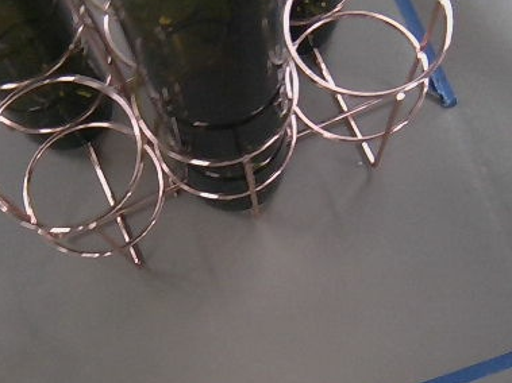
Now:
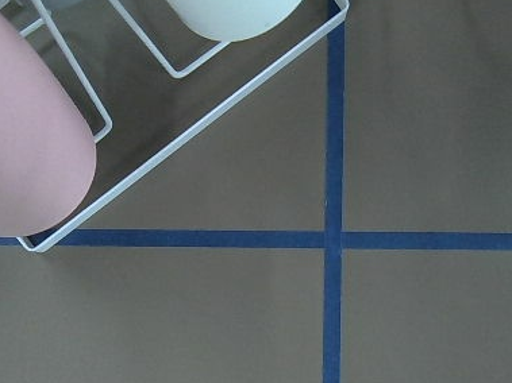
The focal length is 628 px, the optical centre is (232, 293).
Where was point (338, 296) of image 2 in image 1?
out of view
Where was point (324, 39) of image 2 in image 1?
out of view
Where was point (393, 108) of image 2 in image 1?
out of view
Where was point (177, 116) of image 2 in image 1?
out of view
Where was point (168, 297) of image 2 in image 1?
out of view
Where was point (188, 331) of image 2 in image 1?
out of view
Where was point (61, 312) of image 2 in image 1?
out of view
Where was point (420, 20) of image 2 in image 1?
out of view
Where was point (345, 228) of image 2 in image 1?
out of view
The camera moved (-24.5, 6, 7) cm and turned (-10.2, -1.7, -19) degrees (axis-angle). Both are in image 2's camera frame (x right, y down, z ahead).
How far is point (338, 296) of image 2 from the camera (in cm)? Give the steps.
Same point in image 1: out of view, so can't triangulate
Estimated depth ≈ 35.7 cm
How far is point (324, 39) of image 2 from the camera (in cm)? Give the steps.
Same point in image 1: out of view, so can't triangulate
Estimated depth ≈ 35.7 cm
